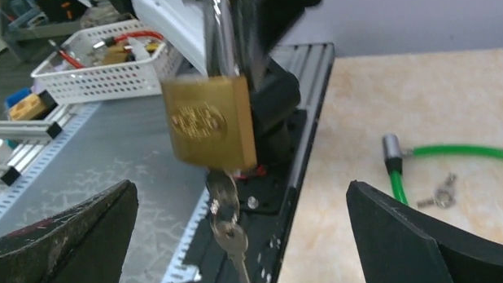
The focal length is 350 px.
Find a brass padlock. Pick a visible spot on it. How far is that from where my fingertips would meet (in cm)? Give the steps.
Where the fingertips would meet: at (245, 189), depth ≈ 14.9 cm
Brass padlock: at (207, 101), depth ≈ 11.8 cm
Ahead = object depth - fingertip depth = 11.8 - 14.9 = -3.1 cm
Right of the fingertips ≈ -1.2 cm
Down from the fingertips ≈ -3.3 cm
Distance = sqrt(ahead^2 + right^2 + down^2) = sqrt((-3.1)^2 + (-1.2)^2 + (-3.3)^2) = 4.7 cm
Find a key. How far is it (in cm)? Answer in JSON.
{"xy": [234, 249], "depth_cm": 14.3}
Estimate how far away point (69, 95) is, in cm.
75.8
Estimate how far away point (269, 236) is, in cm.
42.5
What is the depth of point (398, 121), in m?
0.508
